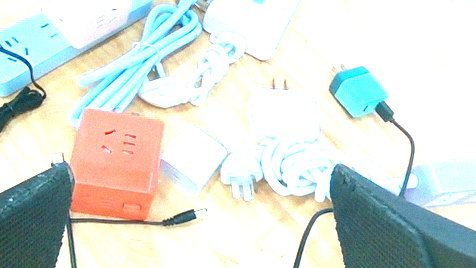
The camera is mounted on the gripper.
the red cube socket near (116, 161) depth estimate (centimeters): 29.0
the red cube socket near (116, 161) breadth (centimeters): 5.8
